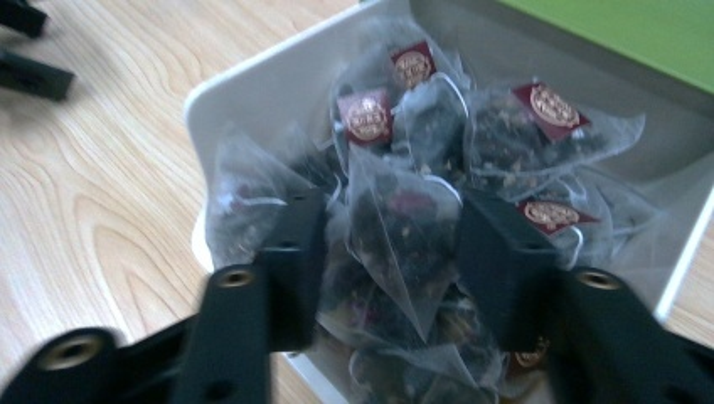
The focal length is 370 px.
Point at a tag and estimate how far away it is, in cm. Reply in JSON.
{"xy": [558, 118], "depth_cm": 10.6}
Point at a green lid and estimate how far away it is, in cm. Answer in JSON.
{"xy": [657, 31], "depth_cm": 13.1}
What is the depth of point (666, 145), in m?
0.133
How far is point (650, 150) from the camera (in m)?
0.139
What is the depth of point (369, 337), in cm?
11.0
